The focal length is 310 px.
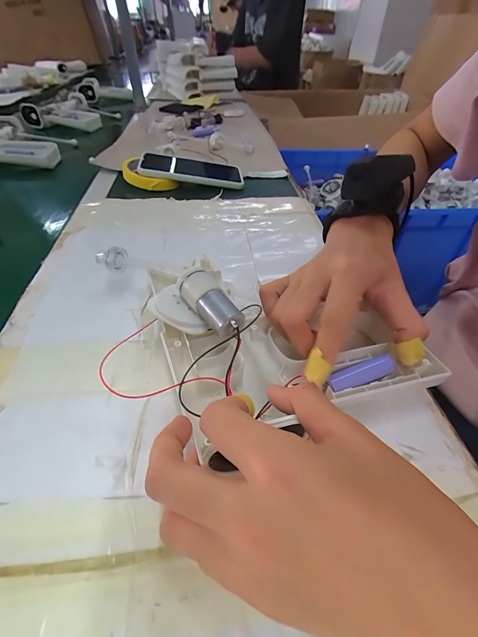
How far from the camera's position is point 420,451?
0.20 metres

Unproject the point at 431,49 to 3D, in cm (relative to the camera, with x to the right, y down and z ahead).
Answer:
(65.5, -91.8, 104.1)

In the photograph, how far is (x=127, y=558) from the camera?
0.502 ft

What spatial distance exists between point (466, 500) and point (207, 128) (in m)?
0.83

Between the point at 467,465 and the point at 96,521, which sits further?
the point at 467,465

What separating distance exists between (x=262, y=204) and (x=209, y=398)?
1.127 ft

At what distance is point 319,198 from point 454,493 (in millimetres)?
645

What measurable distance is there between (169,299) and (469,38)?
140.1 centimetres

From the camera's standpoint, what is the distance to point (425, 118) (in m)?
0.34

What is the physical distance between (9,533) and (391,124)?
1.48 metres

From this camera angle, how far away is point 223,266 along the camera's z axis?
0.35m

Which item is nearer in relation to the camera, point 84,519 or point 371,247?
point 84,519

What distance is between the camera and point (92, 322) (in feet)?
0.88

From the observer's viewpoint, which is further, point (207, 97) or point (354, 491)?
point (207, 97)

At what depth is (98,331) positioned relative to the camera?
0.26 metres

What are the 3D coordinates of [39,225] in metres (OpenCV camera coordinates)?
(-0.551, -0.257, 0.845)

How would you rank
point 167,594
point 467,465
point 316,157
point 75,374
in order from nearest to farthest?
point 167,594, point 467,465, point 75,374, point 316,157

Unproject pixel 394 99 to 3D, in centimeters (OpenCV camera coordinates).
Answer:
(60.4, -85.5, 119.0)

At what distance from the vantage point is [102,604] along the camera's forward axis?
14.0 cm

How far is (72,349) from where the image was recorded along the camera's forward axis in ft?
0.80

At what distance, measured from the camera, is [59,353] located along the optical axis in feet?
0.79

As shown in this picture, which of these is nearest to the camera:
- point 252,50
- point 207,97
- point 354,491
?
point 354,491

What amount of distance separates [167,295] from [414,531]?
201 mm
